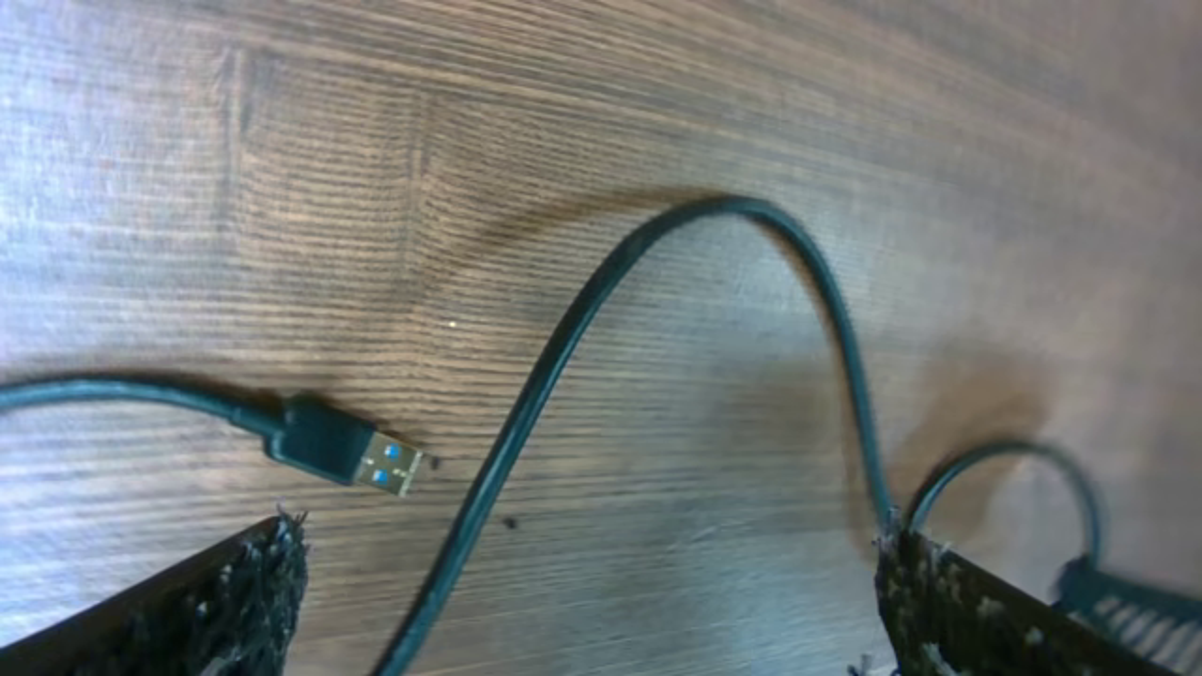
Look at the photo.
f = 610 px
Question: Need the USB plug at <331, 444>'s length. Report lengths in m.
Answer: 0.032 meters

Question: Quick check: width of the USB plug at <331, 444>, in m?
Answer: 0.016 meters

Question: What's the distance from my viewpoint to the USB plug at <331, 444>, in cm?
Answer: 14.0 centimeters

